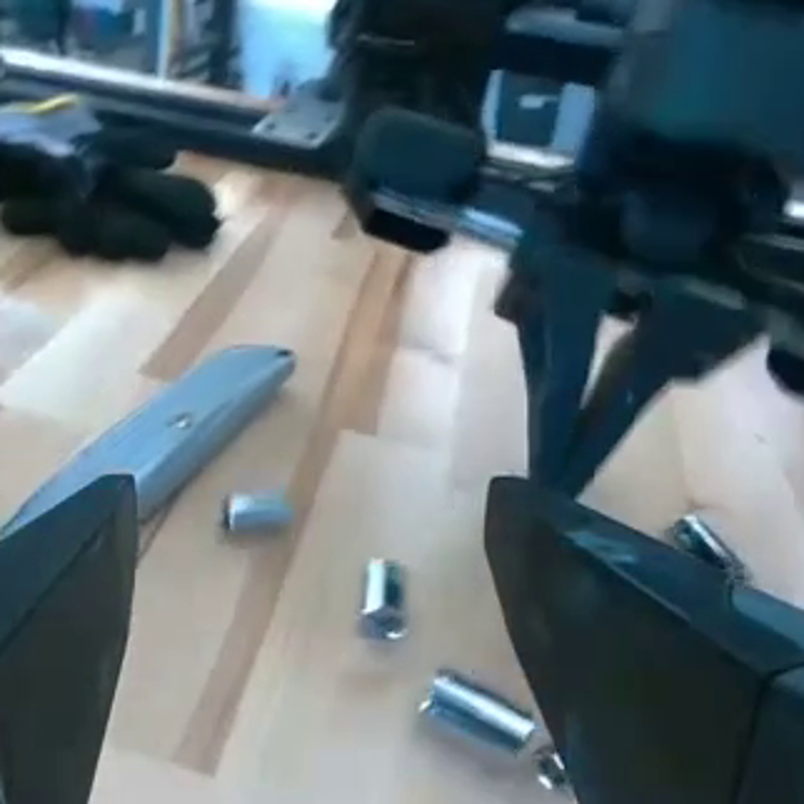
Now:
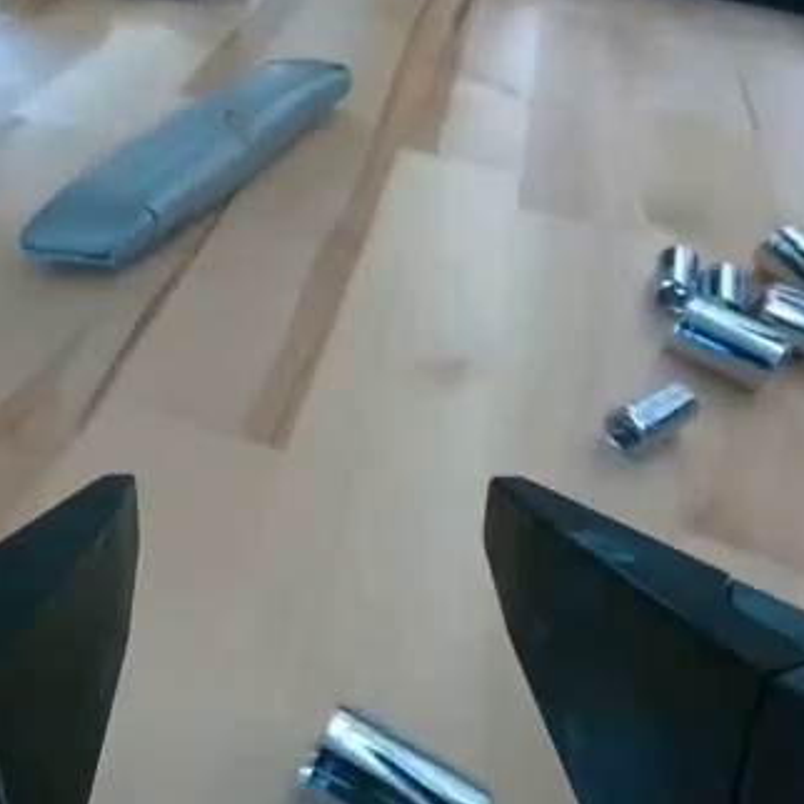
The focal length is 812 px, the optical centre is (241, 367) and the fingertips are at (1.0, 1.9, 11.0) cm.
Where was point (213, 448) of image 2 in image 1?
[147, 776]
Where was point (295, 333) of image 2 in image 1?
[228, 651]
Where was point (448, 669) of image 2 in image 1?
out of view
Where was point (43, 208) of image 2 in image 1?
[16, 512]
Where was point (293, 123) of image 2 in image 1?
[242, 411]
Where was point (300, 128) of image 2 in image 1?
[249, 414]
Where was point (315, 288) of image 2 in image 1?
[249, 602]
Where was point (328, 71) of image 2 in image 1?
[275, 357]
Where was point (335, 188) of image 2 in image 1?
[277, 477]
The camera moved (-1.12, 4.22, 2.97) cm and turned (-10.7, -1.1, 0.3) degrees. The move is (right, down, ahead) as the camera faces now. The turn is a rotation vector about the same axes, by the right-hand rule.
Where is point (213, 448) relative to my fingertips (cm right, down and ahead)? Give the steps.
Same point in image 1: (147, 776)
Lens distortion: small
Corrected for the turn = (147, 776) rotated by (10.7, 1.1, -0.3) degrees = (170, 600)
Disparity in y = 600 - 448 = 152 px
Pixels from centre = 600 - 367 = 233 px
Depth = (focal length · move down - pixels from centre · move ahead) / disparity = (812 · 4.22 - 233 · 2.97) / 152 = (3426.64 - 692.01) / 152 = 2734.63 / 152 = 18.0 cm
Right of the camera = (x - centre x) · depth / focal length = (213 - 241) · 18.0 / 812 = -0.6 cm
Down from the camera = (y - centre y) · depth / focal length = (448 - 367) · 18.0 / 812 = 1.8 cm
Offset = (right, down, depth) - fingertips = (-0.6, 1.8, 18.0) - (1.0, 1.9, 11.0) = (-1.6, -0.1, 7.0) cm
Would closing now pinch that exact spot? no
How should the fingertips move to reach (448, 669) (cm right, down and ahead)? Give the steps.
Same point in image 1: out of view, so can't triangulate
Depth by eye ≈ 14.5 cm
Right of the camera = (x - centre x) · depth / focal length = (448 - 241) · 14.5 / 812 = 3.7 cm
Down from the camera = (y - centre y) · depth / focal length = (669 - 367) · 14.5 / 812 = 5.4 cm
Offset = (right, down, depth) - fingertips = (3.7, 5.4, 14.5) - (1.0, 1.9, 11.0) = (2.7, 3.5, 3.5) cm
Would closing now pinch that exact spot? no
